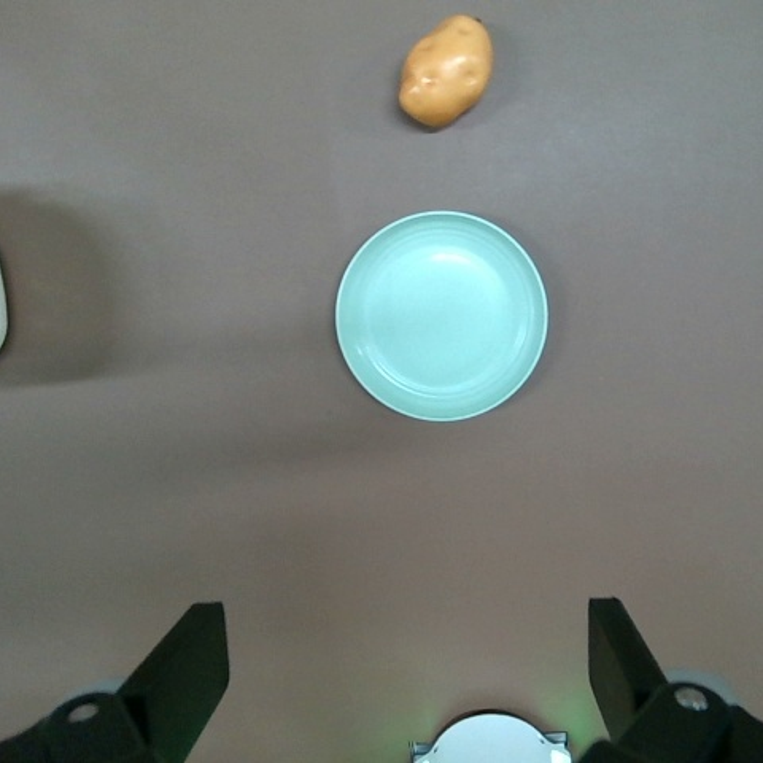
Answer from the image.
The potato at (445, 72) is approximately 65 mm in width.
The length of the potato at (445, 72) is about 93 mm.
